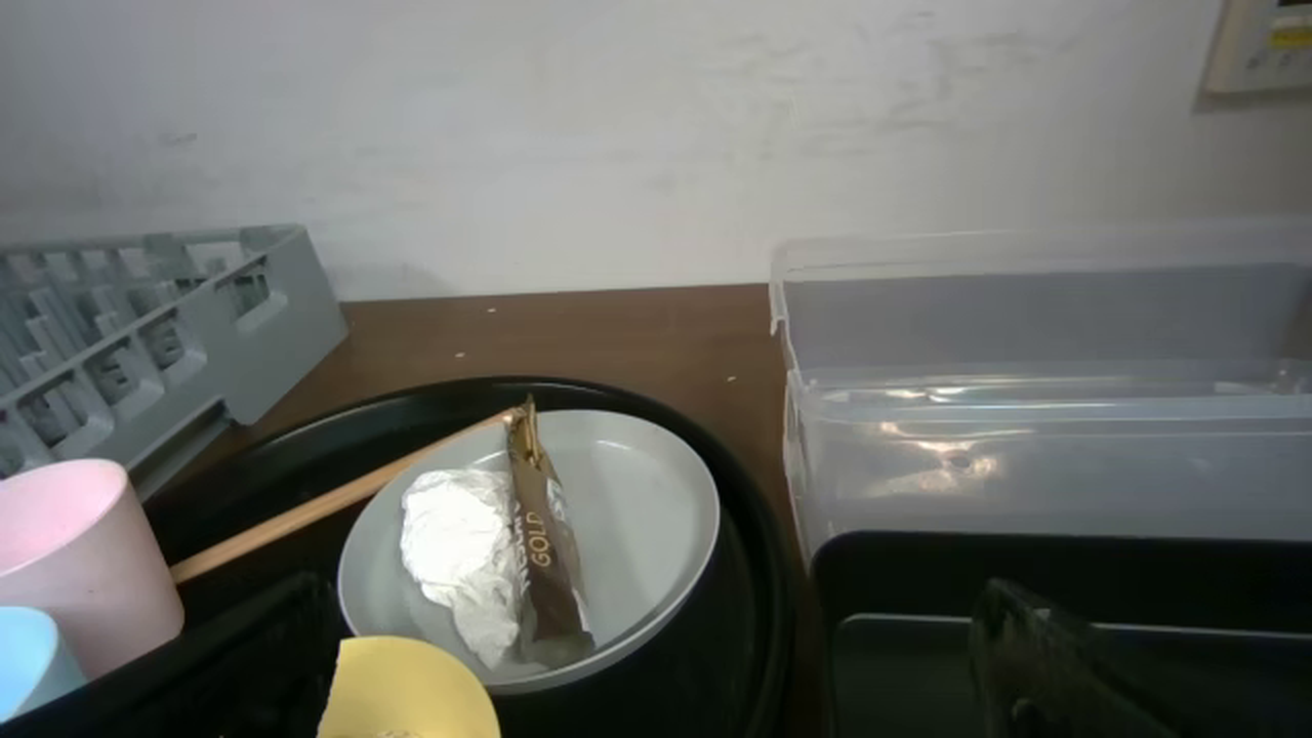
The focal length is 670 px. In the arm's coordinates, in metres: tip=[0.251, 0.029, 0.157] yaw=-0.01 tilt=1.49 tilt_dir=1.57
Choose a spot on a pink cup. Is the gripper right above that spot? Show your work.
Pink cup: pixel (85, 570)
Spot straight below the gripper: below the image
Gap right in the image ~ -0.230 m
Gap up in the image ~ 0.116 m
Image right, in the arm's axes = (cos(yaw), sin(yaw)) = (cos(-0.01), sin(-0.01)) = (1.000, -0.010)
Image up, in the arm's axes = (-sin(yaw), cos(yaw)) = (0.010, 1.000)
Move = gap right * image right + gap up * image up = -0.230 * (1.000, -0.010) + 0.116 * (0.010, 1.000) = (-0.229, 0.118) m
Target = tip + move = (0.251, 0.029) + (-0.229, 0.118) = (0.022, 0.147) m
Distance to move = sqrt((-0.229)**2 + 0.118**2) = 0.258 m
Lined up (within 0.02 m)? 0.258 >= 0.02, so no
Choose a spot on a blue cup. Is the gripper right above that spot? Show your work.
Blue cup: pixel (37, 667)
Spot straight below the gripper: below the image
Gap right in the image ~ -0.211 m
Gap up in the image ~ 0.073 m
Image right, in the arm's axes = (cos(yaw), sin(yaw)) = (cos(-0.01), sin(-0.01)) = (1.000, -0.010)
Image up, in the arm's axes = (-sin(yaw), cos(yaw)) = (0.010, 1.000)
Move = gap right * image right + gap up * image up = -0.211 * (1.000, -0.010) + 0.073 * (0.010, 1.000) = (-0.210, 0.075) m
Target = tip + move = (0.251, 0.029) + (-0.210, 0.075) = (0.041, 0.104) m
Distance to move = sqrt((-0.210)**2 + 0.075**2) = 0.223 m
Lined up (within 0.02 m)? 0.223 >= 0.02, so no
